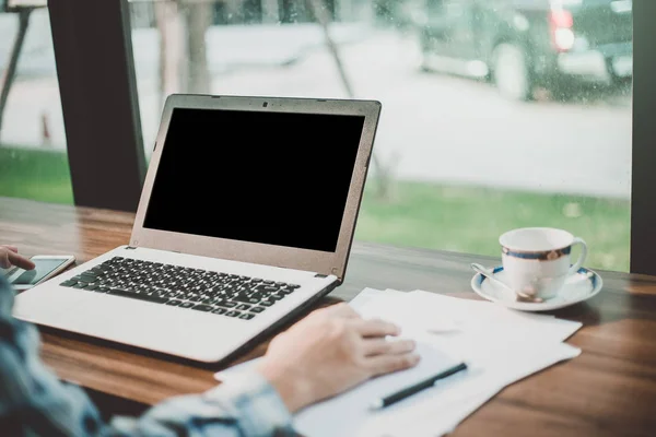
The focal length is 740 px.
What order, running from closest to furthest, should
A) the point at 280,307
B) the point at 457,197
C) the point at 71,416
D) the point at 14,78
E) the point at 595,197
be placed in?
the point at 71,416 → the point at 280,307 → the point at 595,197 → the point at 14,78 → the point at 457,197

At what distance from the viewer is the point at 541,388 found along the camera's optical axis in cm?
82

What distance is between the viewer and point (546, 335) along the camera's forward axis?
37.2 inches

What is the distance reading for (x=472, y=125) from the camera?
7.48 feet

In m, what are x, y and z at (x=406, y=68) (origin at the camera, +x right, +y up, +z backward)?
(0.25, 0.48, -2.38)

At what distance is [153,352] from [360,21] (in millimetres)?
1327

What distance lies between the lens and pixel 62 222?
5.41ft

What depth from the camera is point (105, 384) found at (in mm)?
889

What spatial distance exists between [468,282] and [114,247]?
68 centimetres

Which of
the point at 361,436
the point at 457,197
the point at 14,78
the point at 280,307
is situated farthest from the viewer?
the point at 457,197

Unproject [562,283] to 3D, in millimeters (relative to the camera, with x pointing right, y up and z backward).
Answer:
(324, -90, -1029)

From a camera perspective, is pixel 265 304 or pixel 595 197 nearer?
pixel 265 304

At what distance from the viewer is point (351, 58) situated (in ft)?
7.48

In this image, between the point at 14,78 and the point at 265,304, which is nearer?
the point at 265,304

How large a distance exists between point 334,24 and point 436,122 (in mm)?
507

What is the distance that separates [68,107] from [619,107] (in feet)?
4.10

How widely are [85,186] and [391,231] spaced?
4.81 feet

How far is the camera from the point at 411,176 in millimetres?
2615

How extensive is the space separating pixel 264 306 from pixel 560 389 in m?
0.41

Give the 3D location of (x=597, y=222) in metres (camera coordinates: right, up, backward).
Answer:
(0.62, -0.01, -1.72)

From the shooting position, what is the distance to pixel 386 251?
4.37 feet

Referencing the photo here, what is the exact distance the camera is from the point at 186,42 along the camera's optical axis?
211 cm

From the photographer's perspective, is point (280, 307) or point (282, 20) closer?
point (280, 307)
